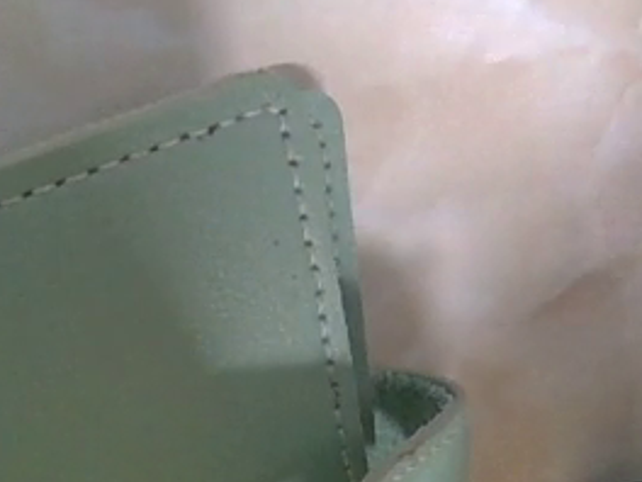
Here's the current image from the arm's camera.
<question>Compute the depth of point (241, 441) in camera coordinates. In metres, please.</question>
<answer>0.10</answer>
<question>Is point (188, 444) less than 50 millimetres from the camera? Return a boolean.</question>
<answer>false</answer>
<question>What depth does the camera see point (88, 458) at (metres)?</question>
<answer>0.09</answer>
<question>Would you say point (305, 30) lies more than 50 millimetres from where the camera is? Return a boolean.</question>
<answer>true</answer>
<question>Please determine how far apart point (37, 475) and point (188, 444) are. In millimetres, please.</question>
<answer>16</answer>
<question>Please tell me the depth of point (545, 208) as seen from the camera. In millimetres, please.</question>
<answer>138</answer>
